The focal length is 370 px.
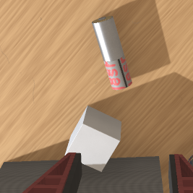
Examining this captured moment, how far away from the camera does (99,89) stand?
1.277 ft

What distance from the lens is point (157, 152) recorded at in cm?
41.4

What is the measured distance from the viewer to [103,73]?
381mm

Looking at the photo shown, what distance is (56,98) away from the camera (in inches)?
15.65

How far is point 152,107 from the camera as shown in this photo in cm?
39.2

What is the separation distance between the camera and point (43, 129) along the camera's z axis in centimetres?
41.3

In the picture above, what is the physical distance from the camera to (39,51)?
0.38 meters

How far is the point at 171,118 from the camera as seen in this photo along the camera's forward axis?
1.297ft
